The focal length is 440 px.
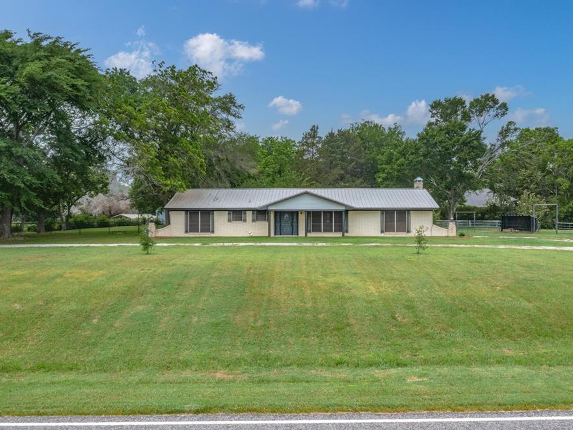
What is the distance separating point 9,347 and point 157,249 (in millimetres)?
10905

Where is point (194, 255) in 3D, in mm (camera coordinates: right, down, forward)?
(-3863, 1717, 18648)

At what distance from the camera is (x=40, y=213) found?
37.8 metres

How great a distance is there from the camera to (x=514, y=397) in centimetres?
688

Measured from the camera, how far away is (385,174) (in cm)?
5391

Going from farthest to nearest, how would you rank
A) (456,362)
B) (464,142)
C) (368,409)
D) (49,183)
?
(464,142)
(49,183)
(456,362)
(368,409)

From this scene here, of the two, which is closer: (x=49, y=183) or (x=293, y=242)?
(x=293, y=242)

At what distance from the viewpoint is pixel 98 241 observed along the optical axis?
90.5 ft

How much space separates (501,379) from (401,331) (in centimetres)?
315

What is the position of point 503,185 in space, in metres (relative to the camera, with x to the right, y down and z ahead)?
(26.24, -3.53, 52.42)

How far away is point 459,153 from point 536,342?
138ft

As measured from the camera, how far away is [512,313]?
1178 cm

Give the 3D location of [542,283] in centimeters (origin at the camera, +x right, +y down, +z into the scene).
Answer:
(806, 215, 1365)

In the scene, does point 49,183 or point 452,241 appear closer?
point 452,241

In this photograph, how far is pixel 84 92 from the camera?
28632mm

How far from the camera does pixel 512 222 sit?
3685cm

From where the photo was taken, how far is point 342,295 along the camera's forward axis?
13009 millimetres

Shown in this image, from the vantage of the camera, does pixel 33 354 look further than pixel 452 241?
No

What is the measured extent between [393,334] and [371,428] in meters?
5.19

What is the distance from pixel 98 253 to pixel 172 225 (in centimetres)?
1305

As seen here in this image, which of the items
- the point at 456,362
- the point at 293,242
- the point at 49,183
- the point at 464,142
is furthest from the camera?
the point at 464,142

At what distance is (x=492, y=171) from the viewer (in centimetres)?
5187

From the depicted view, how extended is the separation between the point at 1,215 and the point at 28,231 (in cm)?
1233
